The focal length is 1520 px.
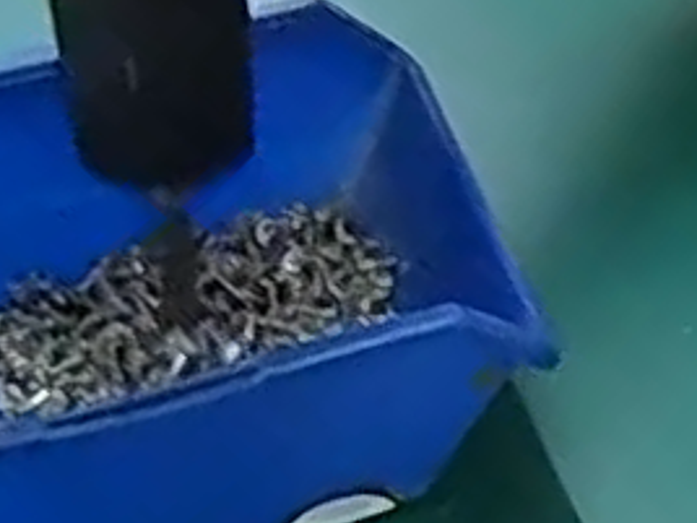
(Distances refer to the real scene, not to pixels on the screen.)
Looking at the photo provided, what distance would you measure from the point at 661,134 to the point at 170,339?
0.457 feet

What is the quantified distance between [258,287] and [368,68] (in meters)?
0.06

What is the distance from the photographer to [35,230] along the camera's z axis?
1.155 ft

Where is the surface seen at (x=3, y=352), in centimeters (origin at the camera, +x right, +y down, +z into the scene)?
(-7.4, 1.9, 34.7)

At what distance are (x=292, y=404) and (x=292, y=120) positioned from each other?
10.2 centimetres

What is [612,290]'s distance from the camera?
0.38 metres

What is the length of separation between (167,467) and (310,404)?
0.087 feet

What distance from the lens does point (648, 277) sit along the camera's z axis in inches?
14.96

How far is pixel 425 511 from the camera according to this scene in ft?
1.01

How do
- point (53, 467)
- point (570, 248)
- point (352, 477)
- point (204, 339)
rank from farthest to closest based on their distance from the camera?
point (570, 248)
point (204, 339)
point (352, 477)
point (53, 467)

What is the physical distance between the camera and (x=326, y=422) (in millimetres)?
278

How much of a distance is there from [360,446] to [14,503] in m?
0.06

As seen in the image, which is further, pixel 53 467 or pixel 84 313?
pixel 84 313

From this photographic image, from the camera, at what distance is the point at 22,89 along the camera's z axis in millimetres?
336

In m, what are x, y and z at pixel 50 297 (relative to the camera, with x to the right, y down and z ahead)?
(-0.066, 0.008, 0.357)

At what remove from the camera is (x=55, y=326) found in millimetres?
351

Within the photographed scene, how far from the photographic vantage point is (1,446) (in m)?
0.26

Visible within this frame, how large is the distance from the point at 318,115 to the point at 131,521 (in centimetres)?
11.1

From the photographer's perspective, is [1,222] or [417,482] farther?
[1,222]

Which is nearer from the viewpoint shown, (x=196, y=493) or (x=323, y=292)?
(x=196, y=493)

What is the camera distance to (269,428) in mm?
273

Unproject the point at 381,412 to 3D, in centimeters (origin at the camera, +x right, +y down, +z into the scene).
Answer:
(0.6, 2.7, 28.0)

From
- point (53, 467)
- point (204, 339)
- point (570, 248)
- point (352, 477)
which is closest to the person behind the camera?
point (53, 467)
